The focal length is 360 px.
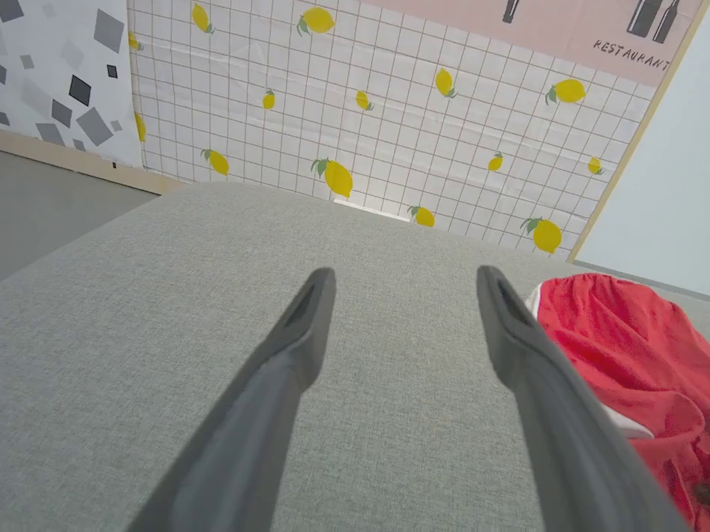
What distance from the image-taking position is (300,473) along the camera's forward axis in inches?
7.83

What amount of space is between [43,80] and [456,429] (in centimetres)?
138.6

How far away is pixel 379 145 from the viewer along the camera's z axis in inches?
36.95

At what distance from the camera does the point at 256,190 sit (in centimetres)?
49.3

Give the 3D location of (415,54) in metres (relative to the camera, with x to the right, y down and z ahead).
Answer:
(0.137, -0.491, 0.812)

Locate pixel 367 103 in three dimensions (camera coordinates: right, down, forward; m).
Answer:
(0.029, -0.406, 0.892)

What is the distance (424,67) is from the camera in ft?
2.698

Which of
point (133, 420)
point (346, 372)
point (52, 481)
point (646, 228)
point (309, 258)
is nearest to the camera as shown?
point (52, 481)

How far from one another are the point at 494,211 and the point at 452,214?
0.373 feet

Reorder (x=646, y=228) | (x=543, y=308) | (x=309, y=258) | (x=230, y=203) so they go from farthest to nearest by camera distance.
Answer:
(x=646, y=228) → (x=230, y=203) → (x=309, y=258) → (x=543, y=308)

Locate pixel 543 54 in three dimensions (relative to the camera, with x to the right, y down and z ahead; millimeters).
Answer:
(417, -473, 753)

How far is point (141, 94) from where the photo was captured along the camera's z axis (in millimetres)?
1006

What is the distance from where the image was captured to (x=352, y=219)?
453mm

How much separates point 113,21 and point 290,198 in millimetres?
853

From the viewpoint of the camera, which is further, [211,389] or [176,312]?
[176,312]

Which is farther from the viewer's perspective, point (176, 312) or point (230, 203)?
point (230, 203)

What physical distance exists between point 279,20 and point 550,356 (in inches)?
38.62

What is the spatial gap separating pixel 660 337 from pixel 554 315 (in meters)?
0.087

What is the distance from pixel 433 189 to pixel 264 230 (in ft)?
2.192

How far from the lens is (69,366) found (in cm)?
23.1

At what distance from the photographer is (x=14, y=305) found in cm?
26.2

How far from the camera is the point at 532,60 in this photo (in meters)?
0.764

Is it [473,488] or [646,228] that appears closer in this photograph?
[473,488]
